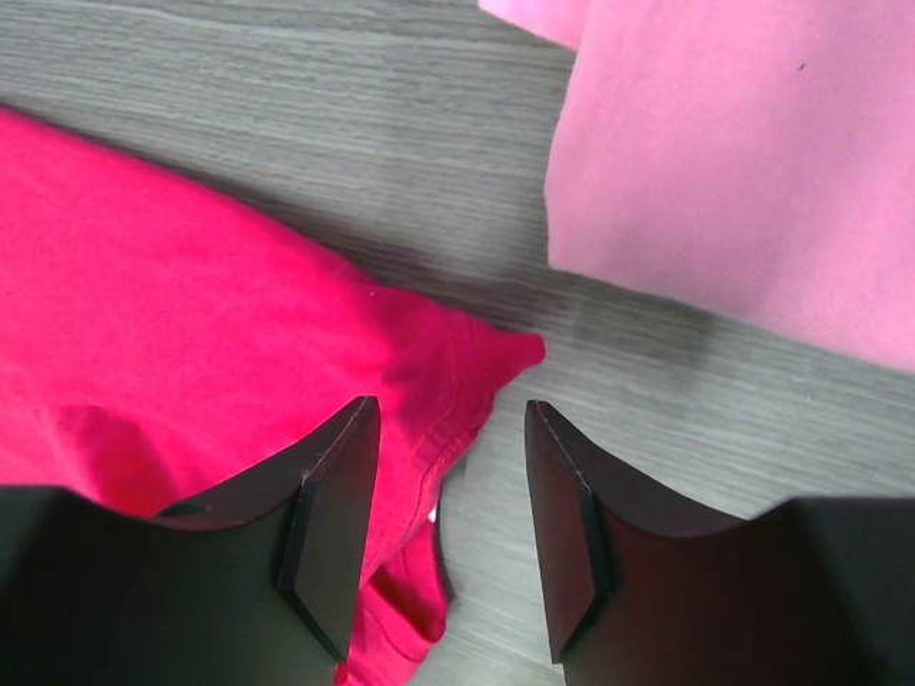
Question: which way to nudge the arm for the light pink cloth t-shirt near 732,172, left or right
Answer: right

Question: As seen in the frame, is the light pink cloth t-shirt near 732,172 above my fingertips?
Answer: yes

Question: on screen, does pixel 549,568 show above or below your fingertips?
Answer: below

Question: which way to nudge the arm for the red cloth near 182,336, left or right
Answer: left

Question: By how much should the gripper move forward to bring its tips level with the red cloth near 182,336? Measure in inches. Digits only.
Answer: 2.5

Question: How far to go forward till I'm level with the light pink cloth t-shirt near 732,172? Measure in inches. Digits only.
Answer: 0.6

